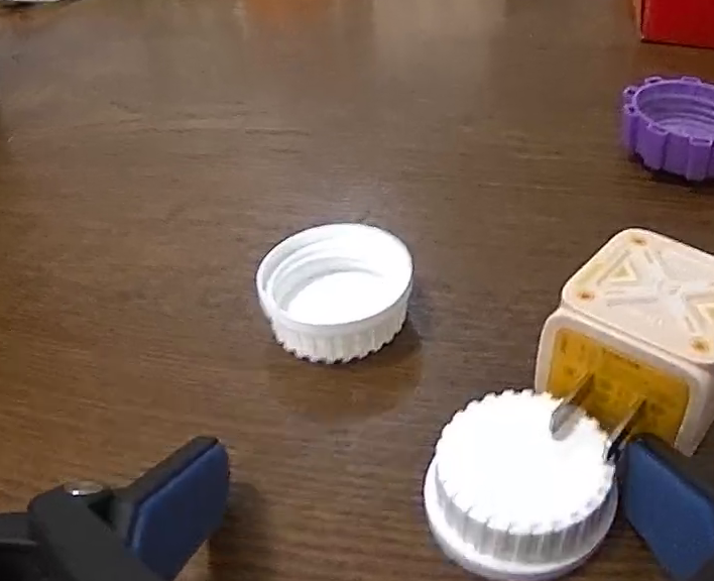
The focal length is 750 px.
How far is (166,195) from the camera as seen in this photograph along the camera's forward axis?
0.883 feet

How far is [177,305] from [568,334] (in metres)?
0.12

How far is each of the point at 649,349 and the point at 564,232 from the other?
95 millimetres

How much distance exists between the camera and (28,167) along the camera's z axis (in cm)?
29.8

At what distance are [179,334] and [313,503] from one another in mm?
71

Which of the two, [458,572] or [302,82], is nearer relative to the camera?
[458,572]

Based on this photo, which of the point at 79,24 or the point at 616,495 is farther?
the point at 79,24

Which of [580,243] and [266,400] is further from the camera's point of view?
[580,243]

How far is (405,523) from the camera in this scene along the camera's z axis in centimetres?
15.8

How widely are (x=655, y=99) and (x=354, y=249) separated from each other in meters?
0.14

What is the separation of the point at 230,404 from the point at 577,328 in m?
0.09

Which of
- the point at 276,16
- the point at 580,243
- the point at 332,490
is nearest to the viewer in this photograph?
the point at 332,490

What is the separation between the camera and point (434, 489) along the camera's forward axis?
152 millimetres

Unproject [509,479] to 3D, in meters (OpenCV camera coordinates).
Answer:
(0.029, 0.037, 0.143)

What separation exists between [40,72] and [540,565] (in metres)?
0.37

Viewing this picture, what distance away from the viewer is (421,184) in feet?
0.86

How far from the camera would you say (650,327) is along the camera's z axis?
147 mm

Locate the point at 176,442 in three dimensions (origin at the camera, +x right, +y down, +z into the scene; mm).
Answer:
(-45, 37, 180)

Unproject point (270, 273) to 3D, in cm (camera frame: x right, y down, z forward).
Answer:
(-2.3, -0.4, 20.4)

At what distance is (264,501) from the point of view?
0.542ft

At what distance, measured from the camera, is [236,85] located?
0.34 meters

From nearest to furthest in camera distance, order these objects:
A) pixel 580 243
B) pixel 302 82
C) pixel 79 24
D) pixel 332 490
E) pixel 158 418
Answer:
1. pixel 332 490
2. pixel 158 418
3. pixel 580 243
4. pixel 302 82
5. pixel 79 24

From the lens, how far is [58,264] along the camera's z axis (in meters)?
0.24
